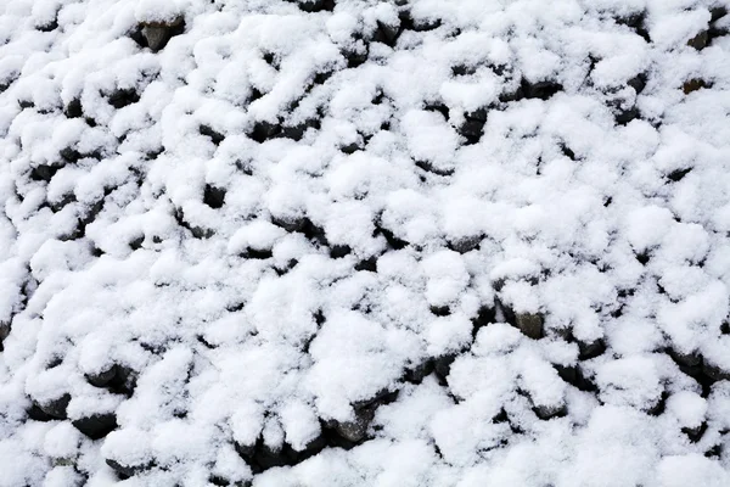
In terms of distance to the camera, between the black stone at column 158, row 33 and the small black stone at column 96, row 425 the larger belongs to the black stone.
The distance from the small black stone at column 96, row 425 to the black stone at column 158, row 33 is 78 centimeters.
